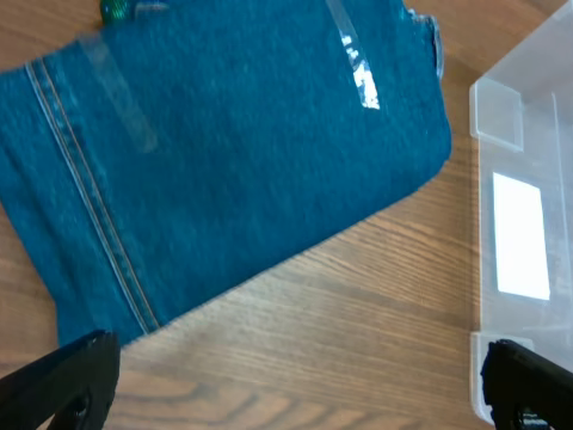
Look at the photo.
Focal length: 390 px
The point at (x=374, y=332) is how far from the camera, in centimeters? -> About 31.3 cm
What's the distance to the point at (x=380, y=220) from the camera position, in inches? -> About 13.4 in
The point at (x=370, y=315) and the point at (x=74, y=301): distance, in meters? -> About 0.213 m
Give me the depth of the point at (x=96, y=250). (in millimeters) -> About 221 mm
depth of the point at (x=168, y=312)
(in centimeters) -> About 22.9 cm
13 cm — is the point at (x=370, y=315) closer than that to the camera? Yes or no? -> No
